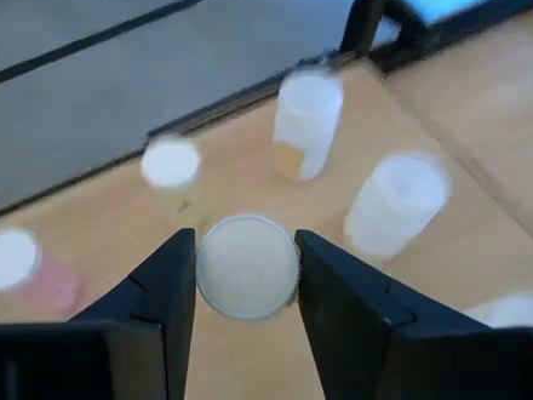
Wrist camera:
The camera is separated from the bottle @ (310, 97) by 19.4 cm.
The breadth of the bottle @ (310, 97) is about 3.2 cm.
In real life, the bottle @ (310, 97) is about 6.6 cm long.
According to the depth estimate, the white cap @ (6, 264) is 16.3 cm from the camera.
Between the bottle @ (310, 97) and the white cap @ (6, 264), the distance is 15.8 cm.
